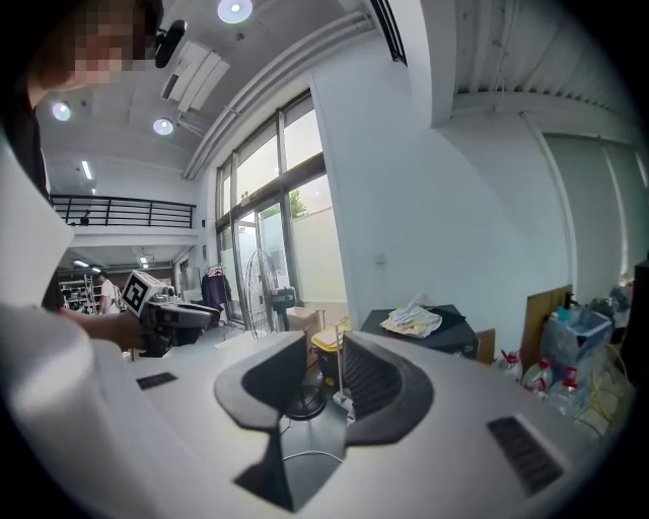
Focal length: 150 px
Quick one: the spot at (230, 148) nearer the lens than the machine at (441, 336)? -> No
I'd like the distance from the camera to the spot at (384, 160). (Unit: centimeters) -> 125.5 cm.
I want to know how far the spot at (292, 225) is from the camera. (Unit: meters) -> The spot at (292, 225) sits about 2.294 m away.
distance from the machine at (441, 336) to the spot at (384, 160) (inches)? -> approx 57.6 in
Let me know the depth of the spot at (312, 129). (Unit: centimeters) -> 203.6 cm from the camera.
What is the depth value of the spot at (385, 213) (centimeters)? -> It's about 129.6 cm away.
